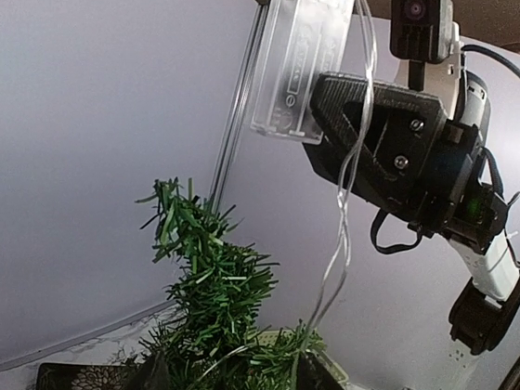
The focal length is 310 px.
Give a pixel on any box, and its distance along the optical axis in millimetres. column 302, row 56, 109mm
